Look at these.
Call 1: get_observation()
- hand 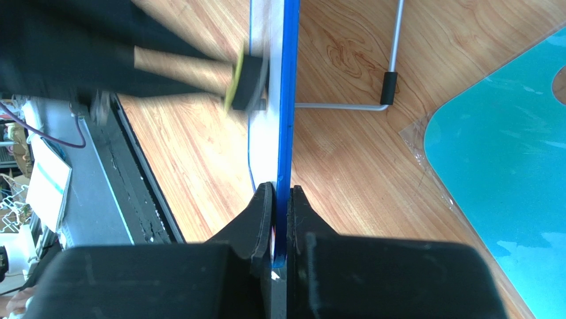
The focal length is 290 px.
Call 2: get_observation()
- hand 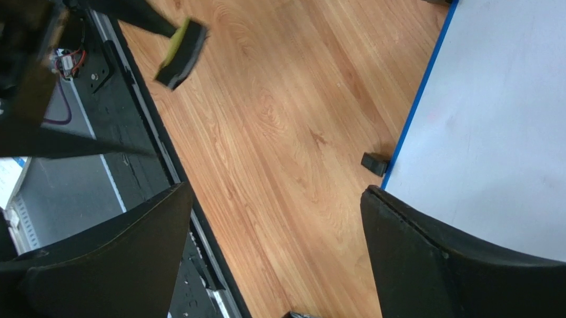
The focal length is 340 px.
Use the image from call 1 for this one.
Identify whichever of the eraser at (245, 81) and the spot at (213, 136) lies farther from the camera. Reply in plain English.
I think the spot at (213, 136).
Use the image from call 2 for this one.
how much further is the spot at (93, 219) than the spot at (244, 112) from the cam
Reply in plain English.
197 mm, approximately.
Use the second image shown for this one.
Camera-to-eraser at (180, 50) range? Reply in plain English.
It's about 216 mm away.
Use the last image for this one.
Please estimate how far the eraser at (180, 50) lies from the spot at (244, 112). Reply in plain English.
About 194 mm, straight-line.
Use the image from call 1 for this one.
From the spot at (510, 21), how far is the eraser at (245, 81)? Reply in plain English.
They're about 185 mm apart.
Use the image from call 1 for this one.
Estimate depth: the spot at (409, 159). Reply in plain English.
I'd estimate 238 mm.
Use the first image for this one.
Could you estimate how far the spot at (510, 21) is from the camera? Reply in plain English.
Maybe 191 mm.
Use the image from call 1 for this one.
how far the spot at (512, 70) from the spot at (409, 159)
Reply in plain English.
91 mm
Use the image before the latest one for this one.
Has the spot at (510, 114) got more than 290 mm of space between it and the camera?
no
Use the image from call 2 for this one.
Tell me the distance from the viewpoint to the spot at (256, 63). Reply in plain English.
The depth is 390 mm.
